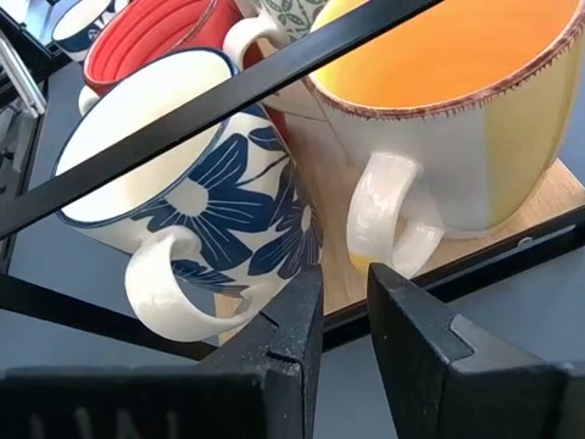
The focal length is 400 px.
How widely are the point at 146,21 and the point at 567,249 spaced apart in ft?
0.917

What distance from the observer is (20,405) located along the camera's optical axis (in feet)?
0.117

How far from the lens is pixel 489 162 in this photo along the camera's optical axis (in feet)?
0.467

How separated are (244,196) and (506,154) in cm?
9.8

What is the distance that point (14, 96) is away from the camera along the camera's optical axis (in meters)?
0.615

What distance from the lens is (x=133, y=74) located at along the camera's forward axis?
185mm

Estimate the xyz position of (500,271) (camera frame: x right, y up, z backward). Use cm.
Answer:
(12.5, -3.1, -23.0)

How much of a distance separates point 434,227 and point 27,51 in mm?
689

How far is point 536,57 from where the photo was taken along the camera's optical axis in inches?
4.54

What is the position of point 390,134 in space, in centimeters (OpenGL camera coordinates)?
(3.5, 3.0, -13.9)

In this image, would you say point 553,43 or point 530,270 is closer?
point 553,43

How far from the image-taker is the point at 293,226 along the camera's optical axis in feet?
0.599

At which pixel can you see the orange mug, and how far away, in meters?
(452, 111), 0.125 meters

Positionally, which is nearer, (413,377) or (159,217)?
(413,377)

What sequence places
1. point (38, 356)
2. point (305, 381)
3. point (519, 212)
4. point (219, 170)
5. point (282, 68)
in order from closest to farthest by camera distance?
point (305, 381) < point (282, 68) < point (219, 170) < point (519, 212) < point (38, 356)

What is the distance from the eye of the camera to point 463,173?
0.483ft

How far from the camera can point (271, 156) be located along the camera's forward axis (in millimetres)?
160

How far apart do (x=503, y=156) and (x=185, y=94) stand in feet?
0.429
